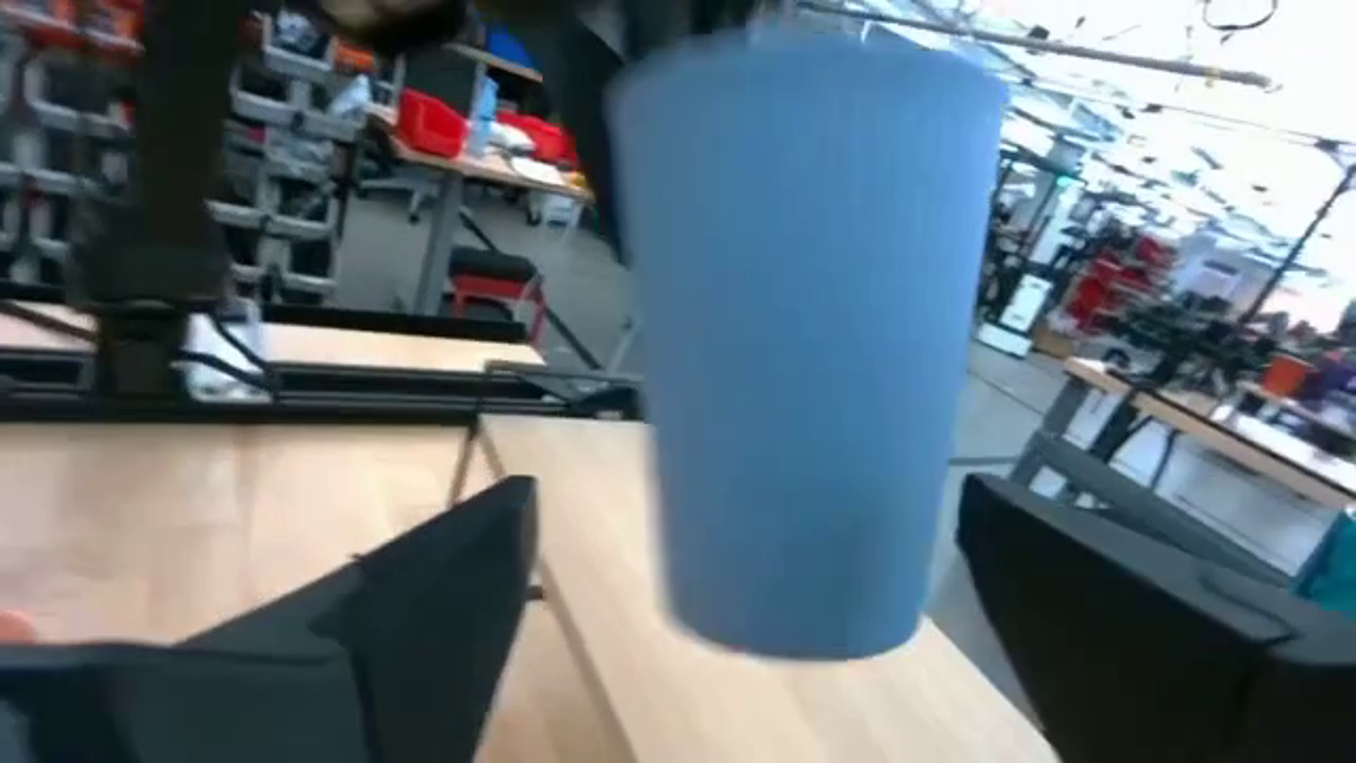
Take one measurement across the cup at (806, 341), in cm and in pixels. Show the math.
Real size ~ 6.5 cm
Opposite edges: (638, 316), (964, 366)
Size in pixels = sqrt((964 - 638)**2 + (366 - 316)**2) = 330 px
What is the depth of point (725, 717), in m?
0.257
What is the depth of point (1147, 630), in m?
0.068
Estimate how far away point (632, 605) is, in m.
0.294
